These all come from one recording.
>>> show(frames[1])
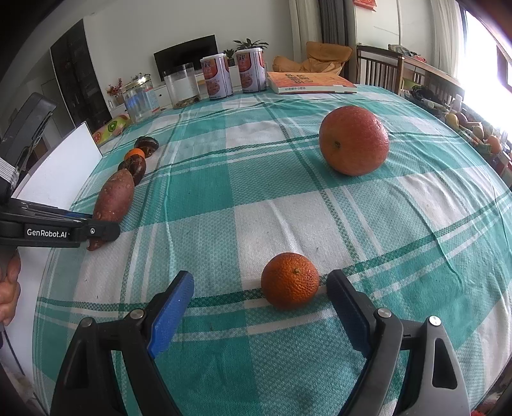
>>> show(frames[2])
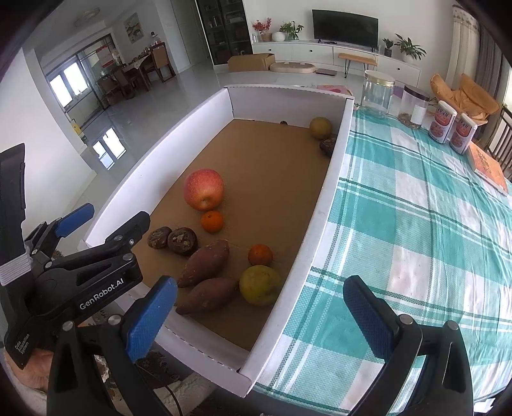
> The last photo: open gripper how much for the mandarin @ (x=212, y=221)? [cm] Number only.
3.7
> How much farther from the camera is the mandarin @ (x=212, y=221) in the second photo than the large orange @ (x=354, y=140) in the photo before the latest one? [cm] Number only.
14.4
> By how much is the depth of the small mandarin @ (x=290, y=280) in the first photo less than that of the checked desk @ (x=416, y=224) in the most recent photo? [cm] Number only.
16.4
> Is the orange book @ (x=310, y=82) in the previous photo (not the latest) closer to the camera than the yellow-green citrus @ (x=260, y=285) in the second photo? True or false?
false
